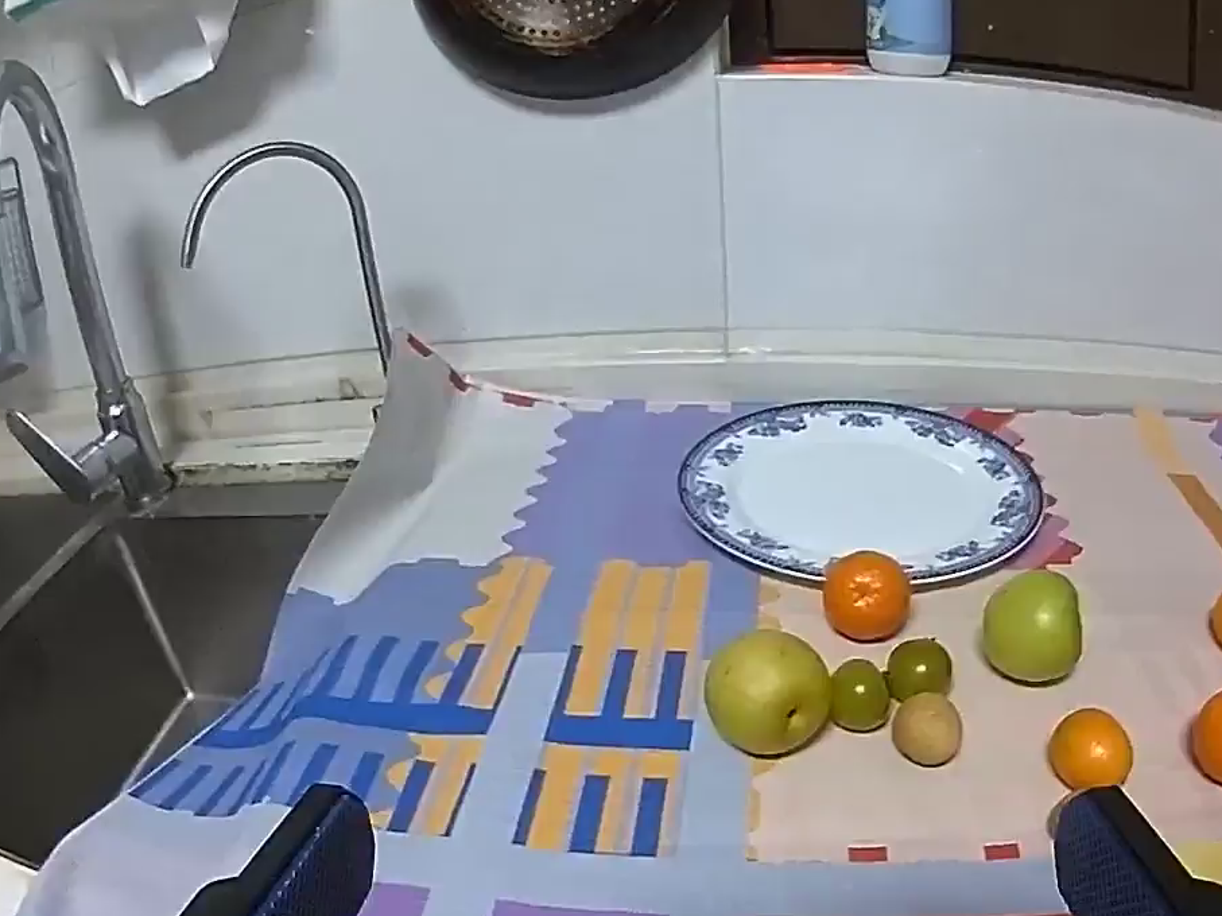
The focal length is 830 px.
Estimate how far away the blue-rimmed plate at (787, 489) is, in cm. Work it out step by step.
Real span ≈ 21.6 cm
Edges: (679, 488), (1041, 496)
Apparent span = sqrt((1041 - 679)^2 + (496 - 488)^2) = 362 px
Depth = focal length * real span / apparent span = 830 * 21.6 / 362 = 49.5 cm
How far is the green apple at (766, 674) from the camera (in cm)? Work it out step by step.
Real span ≈ 4.9 cm
Edges: (766, 629), (766, 756)
Apparent span = 756 - 629 = 127 px
Depth = focal length * real span / apparent span = 830 * 4.9 / 127 = 32.0 cm
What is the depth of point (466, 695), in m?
0.36
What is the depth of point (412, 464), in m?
0.53
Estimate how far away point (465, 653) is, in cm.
38.5
